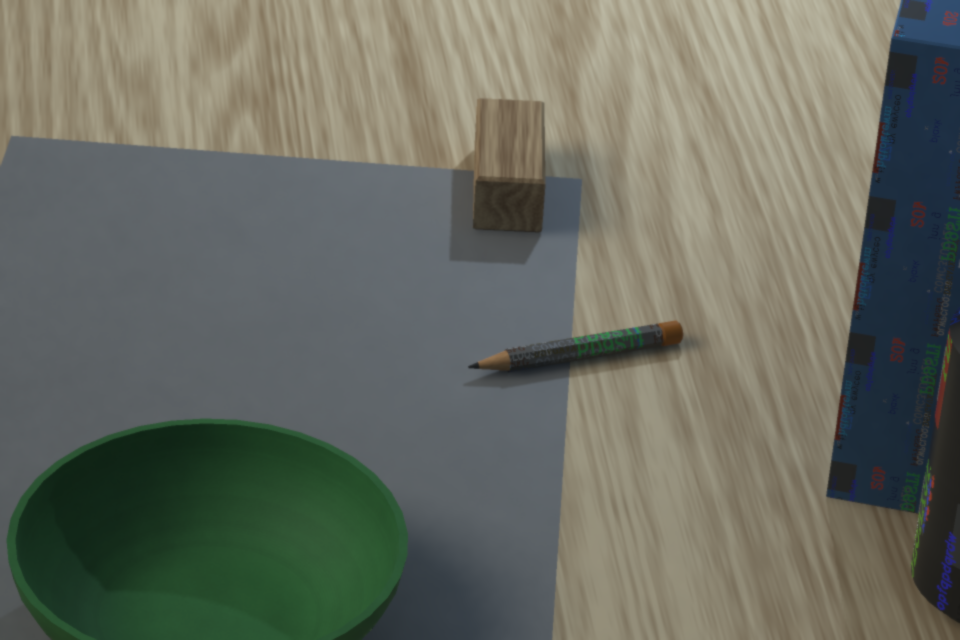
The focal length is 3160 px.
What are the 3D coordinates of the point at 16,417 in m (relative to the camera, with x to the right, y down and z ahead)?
(-0.176, 0.037, 1.199)

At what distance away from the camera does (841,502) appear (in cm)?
118.2

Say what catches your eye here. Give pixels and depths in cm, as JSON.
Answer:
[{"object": "pencil", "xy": [583, 347], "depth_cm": 124.5}]

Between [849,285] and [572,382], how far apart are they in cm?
14.0

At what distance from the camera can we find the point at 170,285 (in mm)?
1279

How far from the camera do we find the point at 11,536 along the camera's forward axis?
1.078 m

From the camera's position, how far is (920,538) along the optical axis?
3.692 ft

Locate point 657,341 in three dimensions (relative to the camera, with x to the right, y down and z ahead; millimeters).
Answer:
(70, 9, 1255)

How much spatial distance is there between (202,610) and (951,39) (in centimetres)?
32.5

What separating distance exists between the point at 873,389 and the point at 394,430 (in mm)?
185

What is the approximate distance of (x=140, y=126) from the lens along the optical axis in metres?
1.381

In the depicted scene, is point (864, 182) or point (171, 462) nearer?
point (171, 462)

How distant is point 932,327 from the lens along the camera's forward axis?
1132mm

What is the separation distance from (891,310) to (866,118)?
301 mm

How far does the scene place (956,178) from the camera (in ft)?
3.599

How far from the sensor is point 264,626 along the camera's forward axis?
1.099 metres

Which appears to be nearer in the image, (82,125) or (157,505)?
(157,505)
